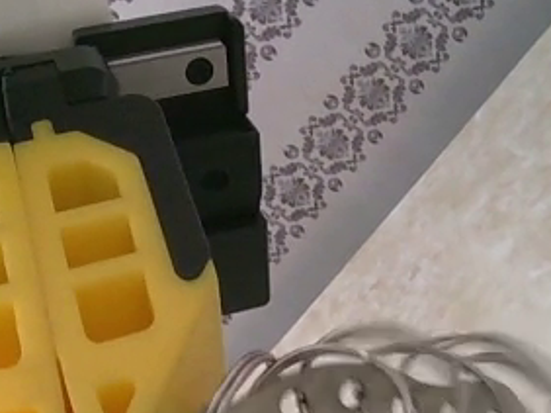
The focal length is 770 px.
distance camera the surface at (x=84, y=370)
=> Roughly 9.9 cm
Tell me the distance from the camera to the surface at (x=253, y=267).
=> Roughly 17.7 cm
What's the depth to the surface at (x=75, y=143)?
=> Roughly 12.4 cm
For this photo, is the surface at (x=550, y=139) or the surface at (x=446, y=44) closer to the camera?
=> The surface at (x=550, y=139)
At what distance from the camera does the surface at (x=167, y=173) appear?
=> Roughly 12.3 cm
